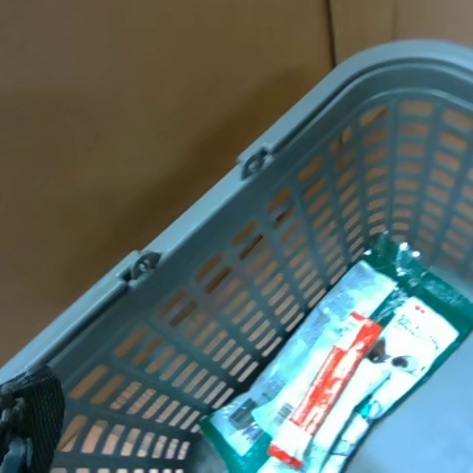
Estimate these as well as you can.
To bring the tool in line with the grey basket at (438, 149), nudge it right.
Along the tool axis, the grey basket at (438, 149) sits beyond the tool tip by 0.282 m.
